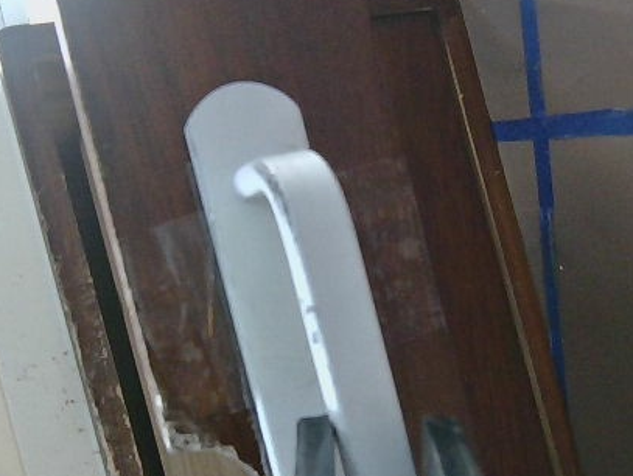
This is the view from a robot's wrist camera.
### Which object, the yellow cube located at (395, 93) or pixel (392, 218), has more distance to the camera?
not found

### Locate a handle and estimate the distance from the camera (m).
(324, 321), 0.139 m

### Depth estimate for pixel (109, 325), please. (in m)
0.275

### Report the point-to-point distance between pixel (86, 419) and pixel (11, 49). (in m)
0.141

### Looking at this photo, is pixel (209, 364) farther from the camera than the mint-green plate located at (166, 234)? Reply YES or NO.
no mint-green plate visible

